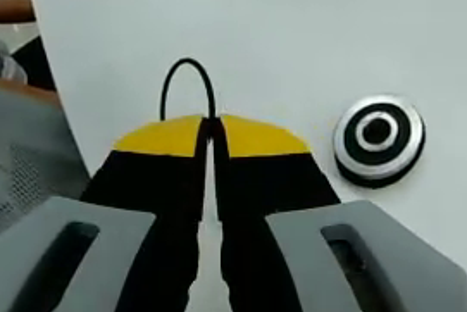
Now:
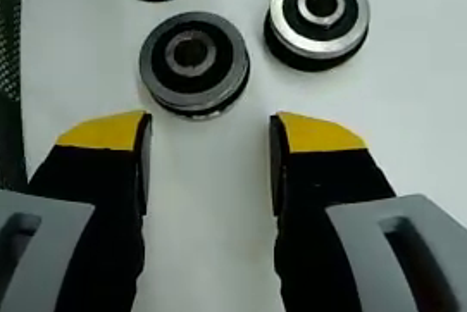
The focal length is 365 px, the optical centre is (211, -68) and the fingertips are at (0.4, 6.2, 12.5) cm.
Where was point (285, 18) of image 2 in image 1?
[353, 155]
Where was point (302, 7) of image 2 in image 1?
[362, 140]
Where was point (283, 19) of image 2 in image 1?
[352, 158]
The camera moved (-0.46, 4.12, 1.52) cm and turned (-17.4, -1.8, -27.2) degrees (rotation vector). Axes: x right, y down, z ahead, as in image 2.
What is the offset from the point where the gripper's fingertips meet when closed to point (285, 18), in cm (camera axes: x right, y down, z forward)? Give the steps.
In image 1: (353, 155)
Lens distortion: too large to triangulate
Depth by eye ≈ 14.1 cm
Right of the camera ≈ 3.0 cm
Down from the camera ≈ 3.4 cm
Offset = (right, down, depth) − fingertips = (3.0, 3.4, 14.1) − (0.4, 6.2, 12.5) = (2.6, -2.8, 1.6) cm
Between the fingers? no
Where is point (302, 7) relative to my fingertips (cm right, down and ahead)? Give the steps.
In image 1: (362, 140)
Lens distortion: too large to triangulate
Depth by eye ≈ 13.9 cm
Right of the camera ≈ 3.6 cm
Down from the camera ≈ 3.0 cm
Offset = (right, down, depth) − fingertips = (3.6, 3.0, 13.9) − (0.4, 6.2, 12.5) = (3.2, -3.2, 1.4) cm
Between the fingers? no
